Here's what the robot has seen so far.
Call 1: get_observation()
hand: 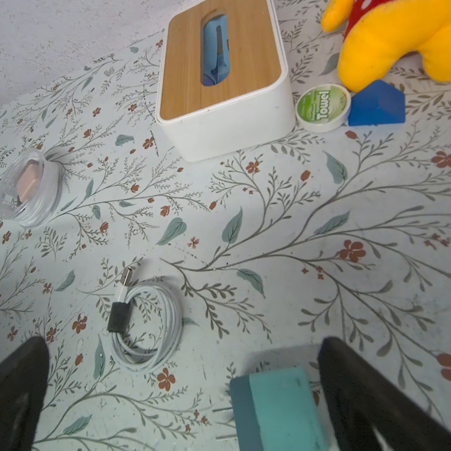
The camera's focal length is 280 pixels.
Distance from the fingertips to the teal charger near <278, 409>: 0.102 m.
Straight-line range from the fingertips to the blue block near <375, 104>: 0.240 m.
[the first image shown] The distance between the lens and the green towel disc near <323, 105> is 0.255 m.
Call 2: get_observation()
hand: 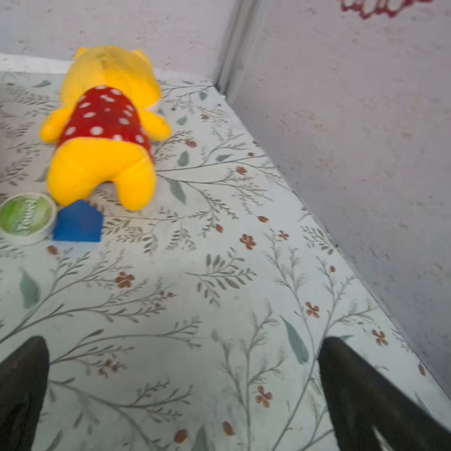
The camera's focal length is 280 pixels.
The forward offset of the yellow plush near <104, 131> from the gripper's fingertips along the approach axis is 0.176 m.
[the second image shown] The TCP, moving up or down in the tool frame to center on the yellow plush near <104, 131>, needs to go 0.026 m up.
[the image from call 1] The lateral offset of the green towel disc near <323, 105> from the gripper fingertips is 0.124 m to the right.
